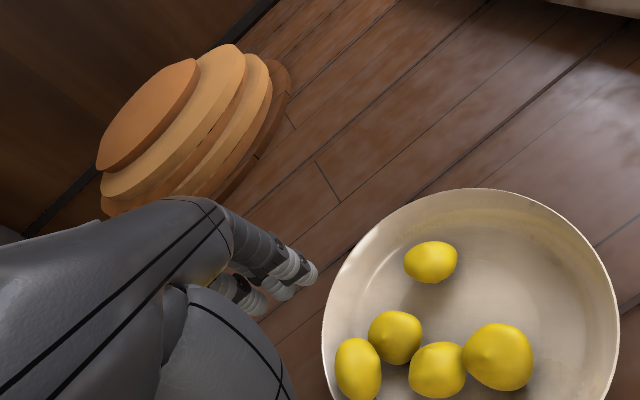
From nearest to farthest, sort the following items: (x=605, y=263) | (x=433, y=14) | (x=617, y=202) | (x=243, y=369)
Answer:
(x=243, y=369)
(x=605, y=263)
(x=617, y=202)
(x=433, y=14)

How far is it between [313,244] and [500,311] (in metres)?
0.286

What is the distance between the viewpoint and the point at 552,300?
13.37 inches

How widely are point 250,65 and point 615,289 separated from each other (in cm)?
88.3

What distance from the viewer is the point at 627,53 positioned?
17.56 inches

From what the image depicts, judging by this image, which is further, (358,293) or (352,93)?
(352,93)

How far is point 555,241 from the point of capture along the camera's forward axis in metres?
0.345

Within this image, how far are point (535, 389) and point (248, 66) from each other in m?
0.903

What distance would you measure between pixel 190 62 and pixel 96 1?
0.612 m

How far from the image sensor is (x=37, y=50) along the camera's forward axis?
1344 millimetres

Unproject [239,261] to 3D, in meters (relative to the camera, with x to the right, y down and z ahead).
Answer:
(-0.028, 0.021, 0.136)

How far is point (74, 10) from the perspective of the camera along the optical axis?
4.313ft

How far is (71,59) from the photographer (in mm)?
1388

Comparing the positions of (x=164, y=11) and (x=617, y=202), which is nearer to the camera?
(x=617, y=202)

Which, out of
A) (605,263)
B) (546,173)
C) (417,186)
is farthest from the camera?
(417,186)

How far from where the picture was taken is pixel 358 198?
58.3cm

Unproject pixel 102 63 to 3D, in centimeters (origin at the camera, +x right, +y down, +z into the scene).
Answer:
(-78.9, -49.5, 142.3)

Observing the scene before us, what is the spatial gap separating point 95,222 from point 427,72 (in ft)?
2.139

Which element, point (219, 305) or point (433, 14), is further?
point (433, 14)

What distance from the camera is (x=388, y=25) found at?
2.735ft

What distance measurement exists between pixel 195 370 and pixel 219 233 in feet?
0.134

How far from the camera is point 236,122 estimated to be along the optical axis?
840 millimetres

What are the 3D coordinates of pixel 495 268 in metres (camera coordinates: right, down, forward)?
(0.175, 0.068, 0.391)
